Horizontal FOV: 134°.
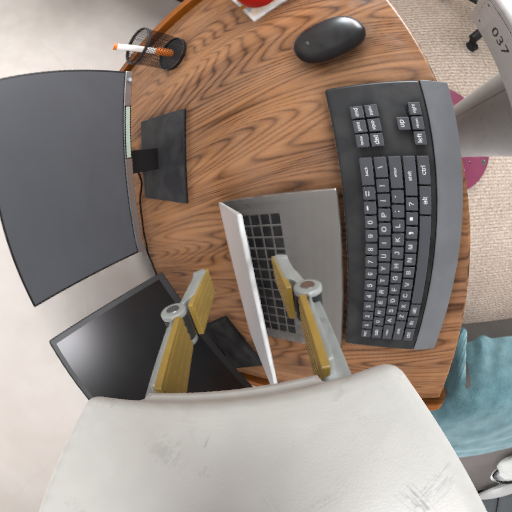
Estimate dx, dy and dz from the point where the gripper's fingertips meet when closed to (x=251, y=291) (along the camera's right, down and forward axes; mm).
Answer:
(6, 14, 56)

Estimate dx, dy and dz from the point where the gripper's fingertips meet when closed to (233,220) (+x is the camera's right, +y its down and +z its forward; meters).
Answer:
(-0.012, -0.059, 0.051)

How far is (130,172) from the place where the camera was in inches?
13.61

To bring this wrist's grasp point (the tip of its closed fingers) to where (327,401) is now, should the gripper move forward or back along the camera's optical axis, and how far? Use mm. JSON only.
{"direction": "back", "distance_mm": 131}

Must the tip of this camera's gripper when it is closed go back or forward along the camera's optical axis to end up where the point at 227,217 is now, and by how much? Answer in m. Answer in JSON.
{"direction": "forward", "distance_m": 0.107}

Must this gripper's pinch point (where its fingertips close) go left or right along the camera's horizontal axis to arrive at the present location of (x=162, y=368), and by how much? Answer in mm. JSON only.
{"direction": "left", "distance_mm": 30}

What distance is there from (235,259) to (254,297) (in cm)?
11.2

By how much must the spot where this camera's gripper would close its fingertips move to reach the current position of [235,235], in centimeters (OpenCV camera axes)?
(-1.2, -4.5, 6.8)

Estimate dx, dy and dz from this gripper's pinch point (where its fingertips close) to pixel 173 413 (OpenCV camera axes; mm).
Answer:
(-10, 16, -129)

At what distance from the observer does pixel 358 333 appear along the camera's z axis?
0.335 metres

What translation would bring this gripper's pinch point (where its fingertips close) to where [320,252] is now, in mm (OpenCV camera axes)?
(108, -28, 151)

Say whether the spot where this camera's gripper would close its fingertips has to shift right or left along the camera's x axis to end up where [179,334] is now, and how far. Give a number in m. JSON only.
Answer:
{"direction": "left", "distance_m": 0.030}

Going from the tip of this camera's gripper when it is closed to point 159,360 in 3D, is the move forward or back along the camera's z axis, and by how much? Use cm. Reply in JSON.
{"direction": "back", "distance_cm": 8.5}

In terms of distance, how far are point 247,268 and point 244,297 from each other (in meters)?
0.146

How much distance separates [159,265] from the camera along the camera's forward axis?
23.57 inches

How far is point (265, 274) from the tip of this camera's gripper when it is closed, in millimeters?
223

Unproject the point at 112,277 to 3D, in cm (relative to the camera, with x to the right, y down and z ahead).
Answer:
(-41.2, 6.2, 53.6)

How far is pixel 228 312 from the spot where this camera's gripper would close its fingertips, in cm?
36.4

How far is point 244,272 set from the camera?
245 mm

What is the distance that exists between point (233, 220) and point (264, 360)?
21.5 centimetres
